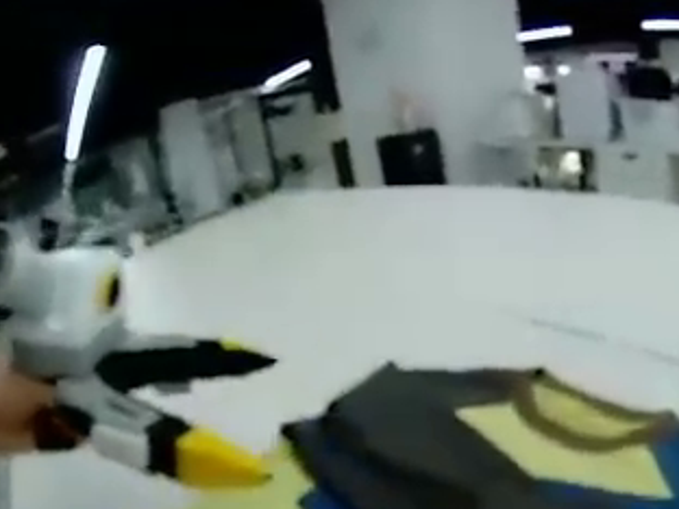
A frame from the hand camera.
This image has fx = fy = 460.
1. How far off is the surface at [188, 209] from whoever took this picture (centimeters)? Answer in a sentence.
The surface at [188, 209] appears at a camera distance of 566.9 centimeters.
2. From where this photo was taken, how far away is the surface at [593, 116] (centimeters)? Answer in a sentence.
Looking through the camera, the surface at [593, 116] is about 205.3 centimeters away.
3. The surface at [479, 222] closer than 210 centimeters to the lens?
Yes
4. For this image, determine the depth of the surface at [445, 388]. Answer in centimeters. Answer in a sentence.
The surface at [445, 388] appears at a camera distance of 36.7 centimeters.
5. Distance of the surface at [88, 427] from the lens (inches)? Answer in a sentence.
The surface at [88, 427] lies at roughly 8.3 inches from the camera.
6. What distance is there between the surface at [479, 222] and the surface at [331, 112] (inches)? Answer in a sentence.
As the crow flies, the surface at [479, 222] to the surface at [331, 112] is 107.3 inches.
